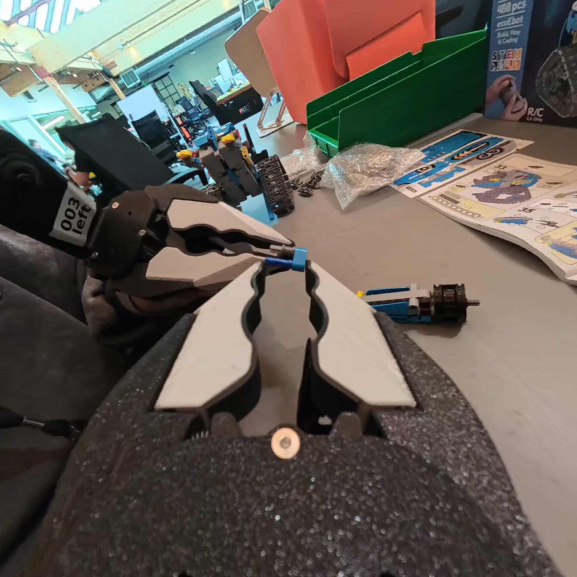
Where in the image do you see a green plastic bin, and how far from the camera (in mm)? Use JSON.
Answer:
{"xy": [396, 106], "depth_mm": 400}

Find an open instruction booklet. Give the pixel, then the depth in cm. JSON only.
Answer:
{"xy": [506, 206], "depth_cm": 25.0}

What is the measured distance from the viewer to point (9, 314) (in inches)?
9.25

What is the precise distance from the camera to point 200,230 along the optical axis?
6.94 inches

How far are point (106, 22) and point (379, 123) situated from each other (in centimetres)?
730.9

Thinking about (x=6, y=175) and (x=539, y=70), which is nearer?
(x=6, y=175)

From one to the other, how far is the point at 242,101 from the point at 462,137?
9.007ft

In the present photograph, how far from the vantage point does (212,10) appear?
468.1cm

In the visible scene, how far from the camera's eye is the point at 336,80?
554 mm

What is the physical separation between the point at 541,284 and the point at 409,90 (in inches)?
14.55

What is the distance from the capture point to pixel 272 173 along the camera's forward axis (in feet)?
1.35

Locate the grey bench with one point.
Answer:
(468, 389)

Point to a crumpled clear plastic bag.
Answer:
[364, 165]

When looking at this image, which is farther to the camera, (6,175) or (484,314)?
(484,314)

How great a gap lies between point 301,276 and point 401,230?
0.13m

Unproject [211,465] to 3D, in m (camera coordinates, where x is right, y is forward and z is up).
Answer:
(-0.015, 0.048, -0.035)

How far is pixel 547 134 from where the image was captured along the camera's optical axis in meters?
0.32

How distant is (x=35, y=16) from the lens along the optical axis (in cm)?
440.0

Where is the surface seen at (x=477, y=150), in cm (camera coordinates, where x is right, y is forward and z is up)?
(27.4, 35.2, 20.0)

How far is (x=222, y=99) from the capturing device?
2235mm

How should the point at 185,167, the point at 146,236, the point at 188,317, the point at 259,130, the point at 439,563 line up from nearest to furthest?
the point at 439,563, the point at 188,317, the point at 146,236, the point at 259,130, the point at 185,167
